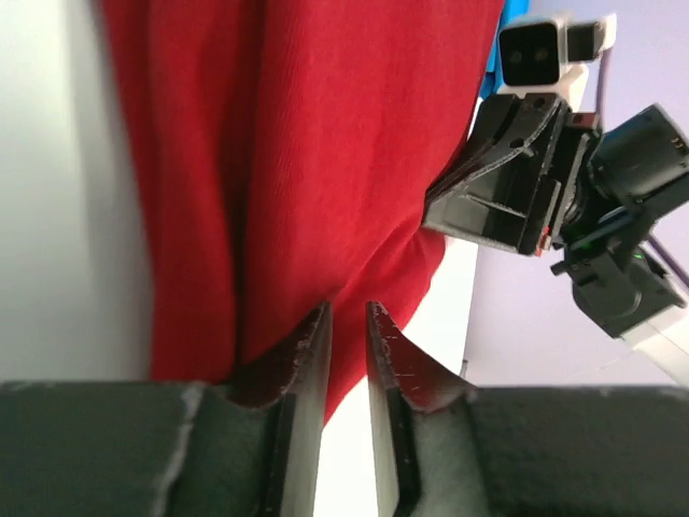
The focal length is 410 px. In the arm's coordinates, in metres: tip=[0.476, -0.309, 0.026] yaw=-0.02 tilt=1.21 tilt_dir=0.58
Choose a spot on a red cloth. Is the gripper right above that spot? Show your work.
Red cloth: pixel (295, 124)
Spot straight below the gripper: (333, 307)
Error right in the picture ~ -0.029 m
Error up in the picture ~ 0.063 m
Picture right, in the arm's axes = (cos(yaw), sin(yaw)) = (cos(-0.02), sin(-0.02)) = (1.000, -0.020)
Picture up, in the arm's axes = (-sin(yaw), cos(yaw)) = (0.020, 1.000)
Move = error right * picture right + error up * picture up = -0.029 * (1.000, -0.020) + 0.063 * (0.020, 1.000) = (-0.028, 0.064) m
New position = tip + move = (0.476, -0.309) + (-0.028, 0.064) = (0.448, -0.245) m
Length of the move = sqrt((-0.028)**2 + 0.064**2) = 0.070 m
Lined up (within 0.02 m)? 0.070 >= 0.02, so no
